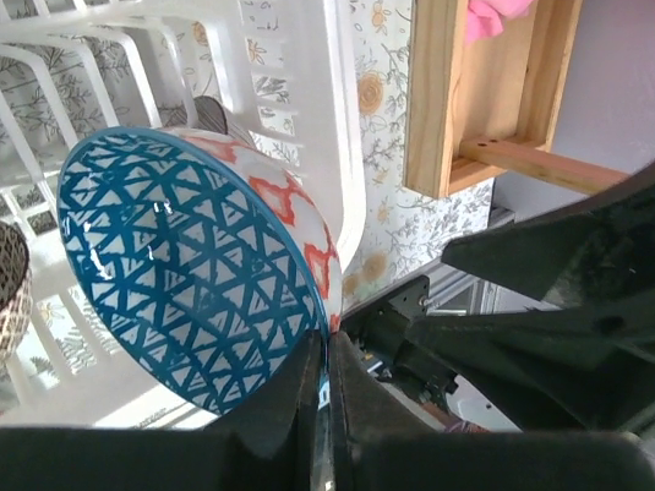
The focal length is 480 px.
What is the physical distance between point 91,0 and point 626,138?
0.603 metres

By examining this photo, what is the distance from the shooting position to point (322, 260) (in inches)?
5.55

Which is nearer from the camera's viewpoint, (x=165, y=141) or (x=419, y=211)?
(x=165, y=141)

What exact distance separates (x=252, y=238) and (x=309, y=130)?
4.47 inches

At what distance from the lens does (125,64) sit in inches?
12.48

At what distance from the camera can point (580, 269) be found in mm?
215

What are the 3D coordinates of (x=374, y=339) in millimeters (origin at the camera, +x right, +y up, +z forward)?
(55, -112, 562)

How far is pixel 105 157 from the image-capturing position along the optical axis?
163mm

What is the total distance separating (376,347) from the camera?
55.8 cm

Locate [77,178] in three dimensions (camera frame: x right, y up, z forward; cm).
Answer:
(-8.7, 2.4, 16.7)

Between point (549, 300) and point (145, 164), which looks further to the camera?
point (549, 300)

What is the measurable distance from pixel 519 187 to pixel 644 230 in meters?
0.584

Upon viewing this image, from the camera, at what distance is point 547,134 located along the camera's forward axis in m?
0.631

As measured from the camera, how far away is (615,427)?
0.513 feet

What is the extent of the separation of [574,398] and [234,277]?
13.6 centimetres

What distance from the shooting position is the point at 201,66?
1.151ft

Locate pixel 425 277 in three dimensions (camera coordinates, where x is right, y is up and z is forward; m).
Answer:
(0.132, -0.043, 0.639)

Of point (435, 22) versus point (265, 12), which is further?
point (435, 22)

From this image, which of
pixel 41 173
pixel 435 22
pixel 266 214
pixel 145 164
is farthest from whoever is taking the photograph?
pixel 435 22

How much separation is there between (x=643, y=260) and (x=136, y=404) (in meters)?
0.250

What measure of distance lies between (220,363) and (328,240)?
7.3 centimetres

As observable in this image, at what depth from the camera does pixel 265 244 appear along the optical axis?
18.5cm

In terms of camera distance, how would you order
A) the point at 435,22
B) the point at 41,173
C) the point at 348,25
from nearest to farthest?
the point at 348,25, the point at 41,173, the point at 435,22
